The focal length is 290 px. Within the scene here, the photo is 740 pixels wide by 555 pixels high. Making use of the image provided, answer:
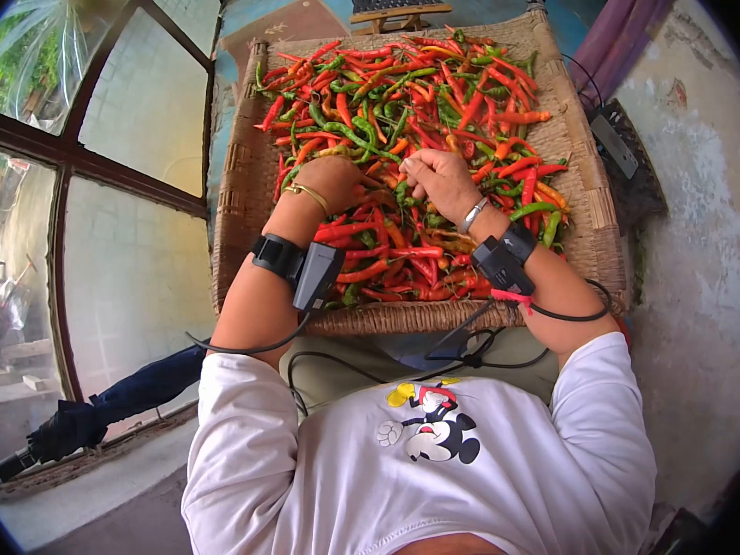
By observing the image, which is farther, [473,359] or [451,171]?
[473,359]

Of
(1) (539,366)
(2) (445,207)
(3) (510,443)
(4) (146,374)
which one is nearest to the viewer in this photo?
(3) (510,443)

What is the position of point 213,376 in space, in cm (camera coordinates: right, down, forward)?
(-15.1, 9.8, 23.5)

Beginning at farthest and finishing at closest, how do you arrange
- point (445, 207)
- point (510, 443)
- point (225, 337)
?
1. point (445, 207)
2. point (225, 337)
3. point (510, 443)

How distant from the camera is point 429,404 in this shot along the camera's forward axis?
10.70 inches

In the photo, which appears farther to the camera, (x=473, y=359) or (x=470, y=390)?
(x=473, y=359)

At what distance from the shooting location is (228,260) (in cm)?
34.2

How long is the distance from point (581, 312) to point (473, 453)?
17.4 centimetres

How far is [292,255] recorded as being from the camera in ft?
0.932

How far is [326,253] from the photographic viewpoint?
0.270 meters

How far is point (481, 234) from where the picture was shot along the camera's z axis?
0.943 feet

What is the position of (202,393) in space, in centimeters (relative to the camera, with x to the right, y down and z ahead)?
(-16.4, 11.7, 23.0)

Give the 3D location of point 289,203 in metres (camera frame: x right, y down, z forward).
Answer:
(-0.084, -0.078, 0.284)

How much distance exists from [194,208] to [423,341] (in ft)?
2.734

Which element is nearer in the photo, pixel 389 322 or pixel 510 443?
pixel 510 443

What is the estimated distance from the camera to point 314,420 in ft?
0.963

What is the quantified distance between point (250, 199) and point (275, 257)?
182mm

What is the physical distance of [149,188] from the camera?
602 millimetres

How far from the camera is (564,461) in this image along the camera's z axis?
15.6 centimetres

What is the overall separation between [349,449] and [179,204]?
867 mm

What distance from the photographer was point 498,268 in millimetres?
244

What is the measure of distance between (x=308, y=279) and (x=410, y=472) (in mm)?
201

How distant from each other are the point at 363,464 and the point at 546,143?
1.732ft
